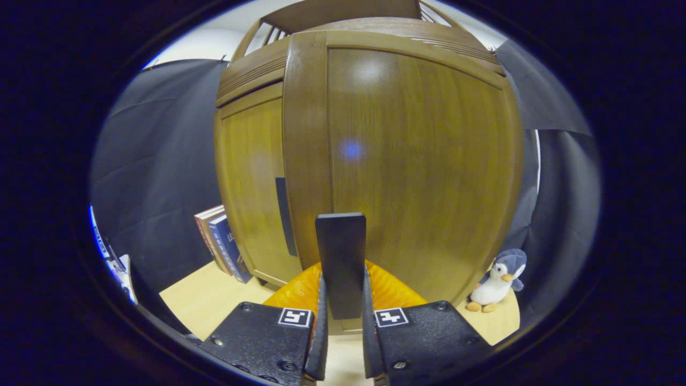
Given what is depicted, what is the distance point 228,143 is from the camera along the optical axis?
0.278 m

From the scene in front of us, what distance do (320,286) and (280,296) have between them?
2.8 centimetres

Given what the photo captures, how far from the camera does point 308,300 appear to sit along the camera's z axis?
84 mm

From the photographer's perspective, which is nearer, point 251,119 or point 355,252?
point 355,252

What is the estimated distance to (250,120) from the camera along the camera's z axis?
248mm

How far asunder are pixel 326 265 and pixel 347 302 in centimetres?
4.9

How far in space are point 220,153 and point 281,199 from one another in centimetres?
22.7

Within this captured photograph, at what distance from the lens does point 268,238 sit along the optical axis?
0.322m

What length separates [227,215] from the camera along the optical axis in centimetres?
34.5

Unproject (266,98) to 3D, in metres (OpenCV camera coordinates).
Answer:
(-0.133, -0.189, 0.224)

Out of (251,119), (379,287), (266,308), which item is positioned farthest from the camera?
(251,119)

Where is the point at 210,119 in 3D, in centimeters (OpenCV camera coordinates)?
(-62.4, -40.8, 53.1)

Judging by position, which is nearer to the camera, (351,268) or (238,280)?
(351,268)

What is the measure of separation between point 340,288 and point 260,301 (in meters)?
0.471

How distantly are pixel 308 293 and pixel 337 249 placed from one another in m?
0.040

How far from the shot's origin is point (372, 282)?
10.5cm

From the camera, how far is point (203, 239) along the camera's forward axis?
0.432 m

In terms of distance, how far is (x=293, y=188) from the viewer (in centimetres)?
13.9

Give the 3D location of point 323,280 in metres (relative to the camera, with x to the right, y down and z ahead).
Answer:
(-0.015, 0.067, 0.108)

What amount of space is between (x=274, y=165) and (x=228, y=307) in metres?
0.520

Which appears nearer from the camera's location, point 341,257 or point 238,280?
point 341,257

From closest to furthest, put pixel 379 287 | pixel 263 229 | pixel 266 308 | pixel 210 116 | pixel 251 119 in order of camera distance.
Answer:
pixel 266 308
pixel 379 287
pixel 251 119
pixel 263 229
pixel 210 116

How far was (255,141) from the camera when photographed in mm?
258
